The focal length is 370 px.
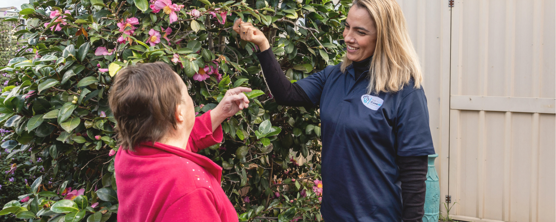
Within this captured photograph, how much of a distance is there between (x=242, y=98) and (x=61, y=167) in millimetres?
1030

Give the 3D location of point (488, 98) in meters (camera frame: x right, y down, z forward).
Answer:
(1.86, -0.11, 3.30)

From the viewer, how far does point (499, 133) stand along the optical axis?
331 cm

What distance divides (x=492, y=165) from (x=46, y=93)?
346 centimetres

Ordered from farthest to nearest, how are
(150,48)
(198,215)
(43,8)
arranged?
(43,8) > (150,48) > (198,215)

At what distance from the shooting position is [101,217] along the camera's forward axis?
56.8 inches

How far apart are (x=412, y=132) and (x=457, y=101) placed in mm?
2349

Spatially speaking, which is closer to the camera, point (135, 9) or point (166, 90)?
point (166, 90)

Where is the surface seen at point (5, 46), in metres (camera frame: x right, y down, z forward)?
(-2.81, -0.67, 3.85)

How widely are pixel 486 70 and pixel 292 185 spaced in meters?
2.24

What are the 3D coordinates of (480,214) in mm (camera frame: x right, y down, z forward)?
(1873, 954, 3451)

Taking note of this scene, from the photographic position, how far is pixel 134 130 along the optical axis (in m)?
1.01

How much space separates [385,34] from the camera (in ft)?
4.81

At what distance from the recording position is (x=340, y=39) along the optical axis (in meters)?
2.10

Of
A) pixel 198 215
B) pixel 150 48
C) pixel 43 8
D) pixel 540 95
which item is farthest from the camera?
pixel 540 95

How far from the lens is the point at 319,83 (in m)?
1.71

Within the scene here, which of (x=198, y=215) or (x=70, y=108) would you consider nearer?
(x=198, y=215)

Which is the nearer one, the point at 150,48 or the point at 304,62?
the point at 150,48

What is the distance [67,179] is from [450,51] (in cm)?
314

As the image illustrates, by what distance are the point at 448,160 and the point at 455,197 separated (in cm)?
36

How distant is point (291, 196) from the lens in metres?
2.19

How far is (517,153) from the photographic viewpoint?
10.7 ft

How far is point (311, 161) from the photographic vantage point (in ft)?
8.23
